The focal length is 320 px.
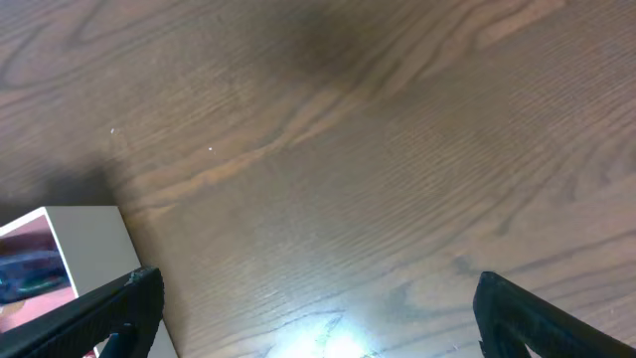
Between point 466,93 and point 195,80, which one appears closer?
point 466,93

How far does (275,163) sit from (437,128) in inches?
6.93

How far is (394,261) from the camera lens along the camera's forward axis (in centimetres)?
33.1

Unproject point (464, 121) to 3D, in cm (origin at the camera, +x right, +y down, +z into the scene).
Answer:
(15.6, -5.8, 33.5)

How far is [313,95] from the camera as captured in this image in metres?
0.35

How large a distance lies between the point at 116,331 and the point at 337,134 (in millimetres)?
293

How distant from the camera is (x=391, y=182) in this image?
0.34 m

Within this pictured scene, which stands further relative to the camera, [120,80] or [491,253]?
[120,80]

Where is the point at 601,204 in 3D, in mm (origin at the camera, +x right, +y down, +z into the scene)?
(282, 26, 314)

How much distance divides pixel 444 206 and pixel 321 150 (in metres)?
0.14

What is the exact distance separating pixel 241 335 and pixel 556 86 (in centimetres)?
41.8

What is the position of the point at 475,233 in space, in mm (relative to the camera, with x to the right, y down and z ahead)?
(162, 56, 325)

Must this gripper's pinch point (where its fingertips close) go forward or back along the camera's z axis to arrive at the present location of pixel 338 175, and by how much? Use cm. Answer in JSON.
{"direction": "forward", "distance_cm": 25.0}

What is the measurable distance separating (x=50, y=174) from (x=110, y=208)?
102 mm

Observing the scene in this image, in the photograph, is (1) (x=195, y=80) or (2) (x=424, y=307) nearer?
(2) (x=424, y=307)

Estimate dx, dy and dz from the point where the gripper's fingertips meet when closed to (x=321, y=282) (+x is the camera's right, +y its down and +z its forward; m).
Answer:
(0.007, 0.075, 0.243)

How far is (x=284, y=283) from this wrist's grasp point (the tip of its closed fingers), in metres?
0.26

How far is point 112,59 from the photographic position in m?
0.39

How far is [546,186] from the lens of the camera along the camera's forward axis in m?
0.32

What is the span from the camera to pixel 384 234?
13.18 inches

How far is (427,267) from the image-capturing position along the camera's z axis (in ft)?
1.07

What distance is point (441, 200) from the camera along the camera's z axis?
331 mm

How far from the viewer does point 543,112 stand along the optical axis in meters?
0.33

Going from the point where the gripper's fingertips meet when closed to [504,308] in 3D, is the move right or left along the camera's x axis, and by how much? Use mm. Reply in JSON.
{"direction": "right", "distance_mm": 47}

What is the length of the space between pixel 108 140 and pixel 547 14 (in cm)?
50.6
